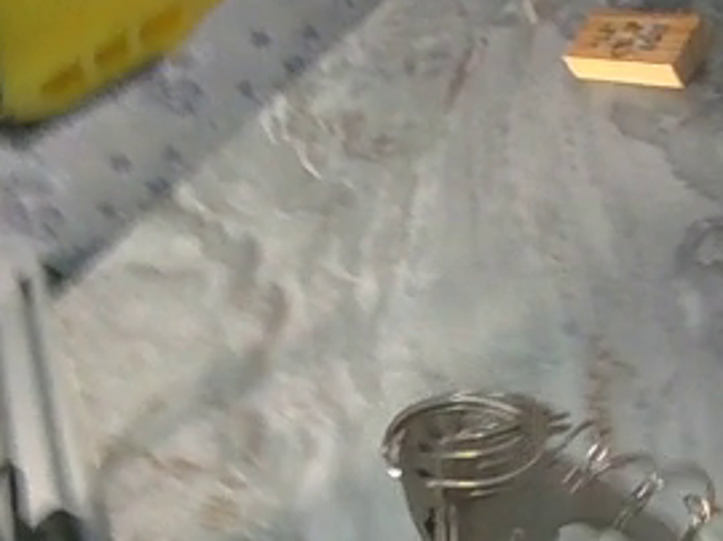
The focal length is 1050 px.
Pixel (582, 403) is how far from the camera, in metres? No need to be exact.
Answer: That's 0.37 m.
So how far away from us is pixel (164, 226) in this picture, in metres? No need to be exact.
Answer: That's 0.62 m.
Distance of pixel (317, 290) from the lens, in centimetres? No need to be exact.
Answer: It's about 50 cm away.
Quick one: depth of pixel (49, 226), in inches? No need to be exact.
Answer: 26 in from the camera.
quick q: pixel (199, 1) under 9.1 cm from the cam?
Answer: no
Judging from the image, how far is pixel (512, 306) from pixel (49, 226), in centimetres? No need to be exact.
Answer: roughly 36 cm
